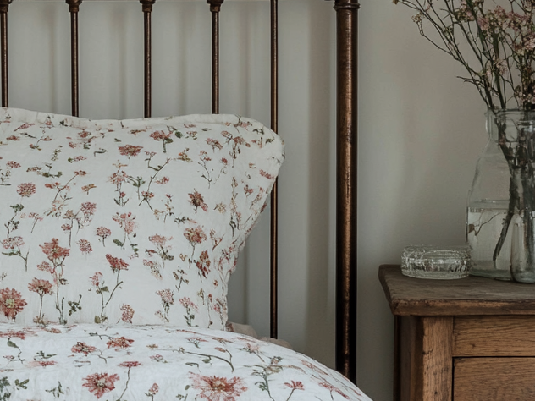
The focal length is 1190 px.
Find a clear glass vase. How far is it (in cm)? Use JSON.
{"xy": [519, 199], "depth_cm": 149.8}
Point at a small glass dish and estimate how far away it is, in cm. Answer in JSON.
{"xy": [436, 263], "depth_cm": 150.9}
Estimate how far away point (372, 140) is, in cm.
169.5
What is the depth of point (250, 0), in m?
1.675
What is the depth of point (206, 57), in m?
1.700
